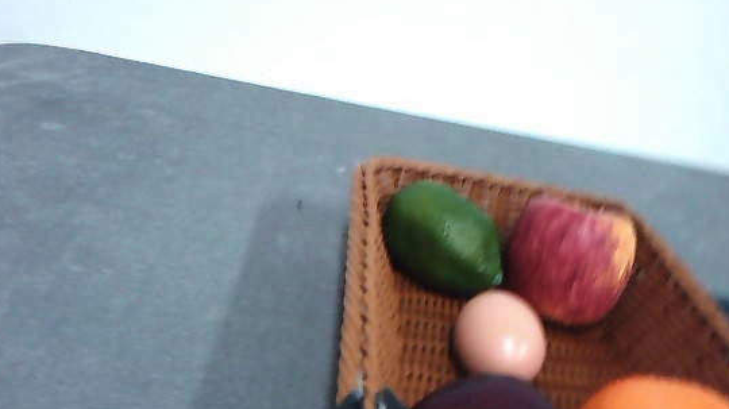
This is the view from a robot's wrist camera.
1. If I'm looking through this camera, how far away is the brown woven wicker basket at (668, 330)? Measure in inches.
Depth: 13.3 in.
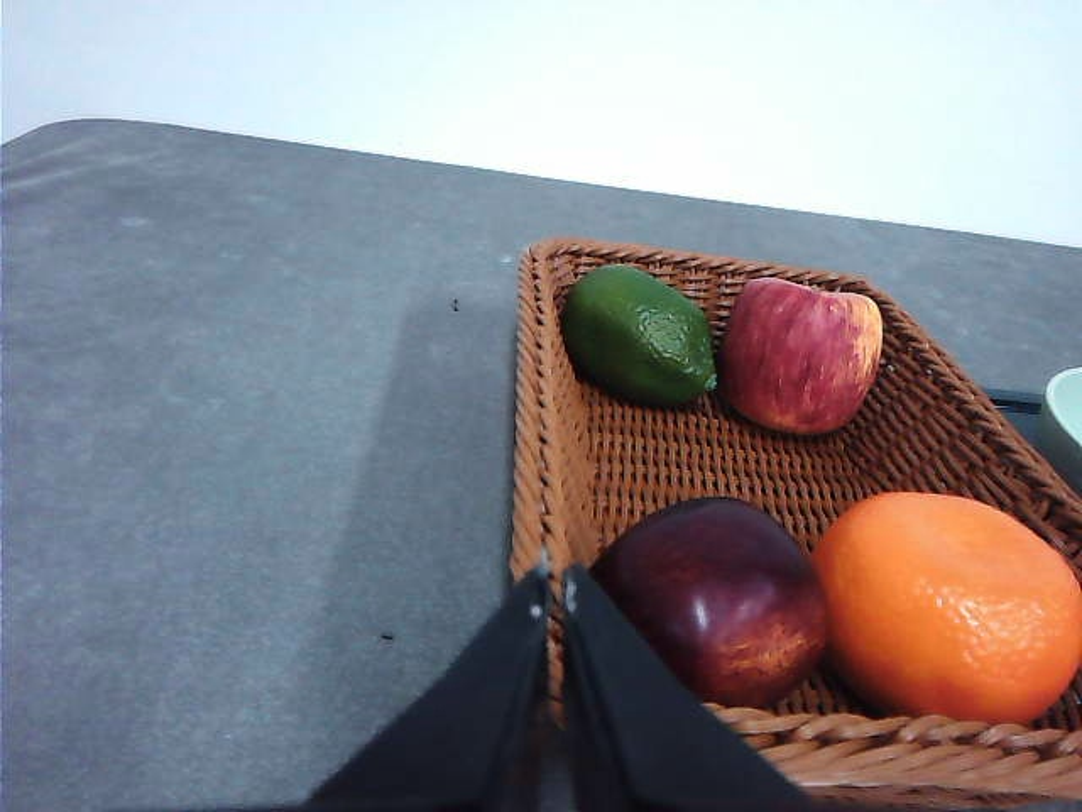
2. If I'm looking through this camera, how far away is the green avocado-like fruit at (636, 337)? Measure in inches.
Depth: 13.8 in.
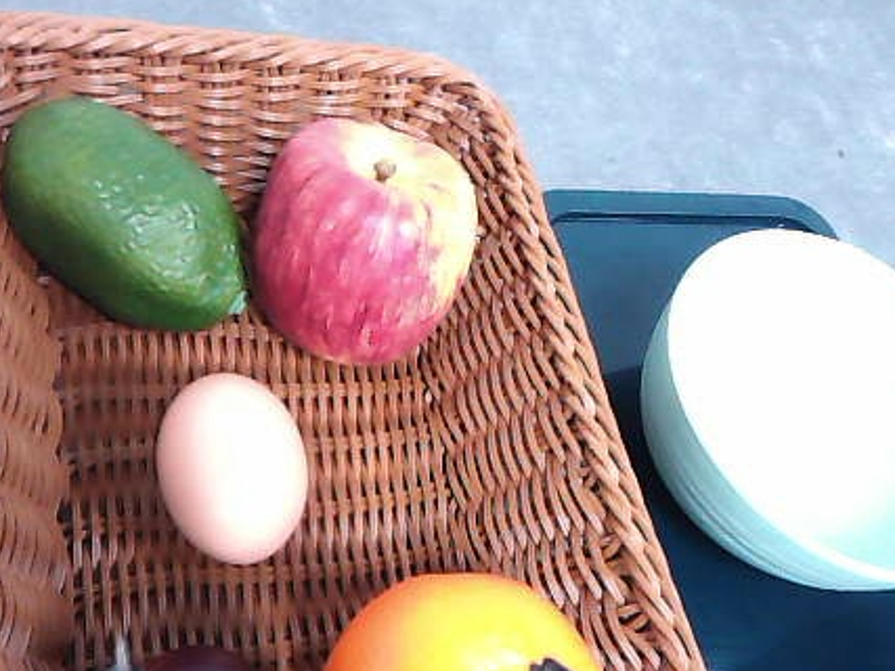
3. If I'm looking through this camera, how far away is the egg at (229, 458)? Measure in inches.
Depth: 10.6 in.
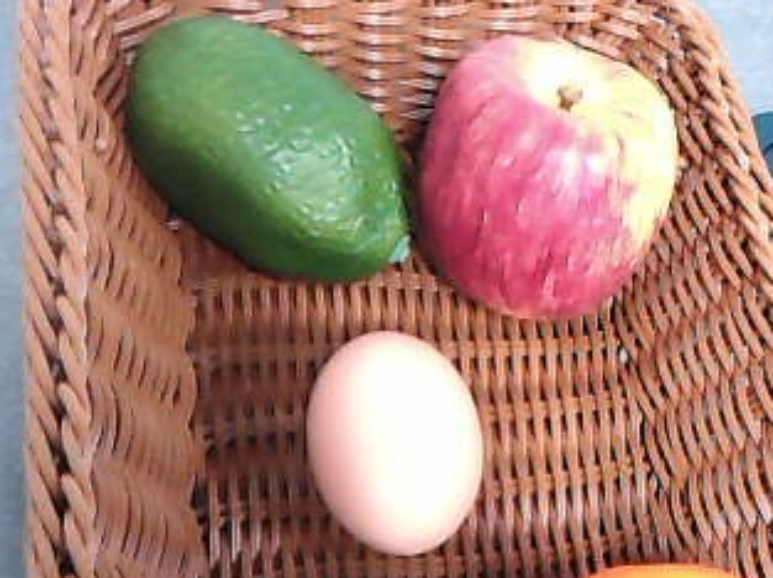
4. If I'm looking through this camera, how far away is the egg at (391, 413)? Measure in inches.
Depth: 10.8 in.
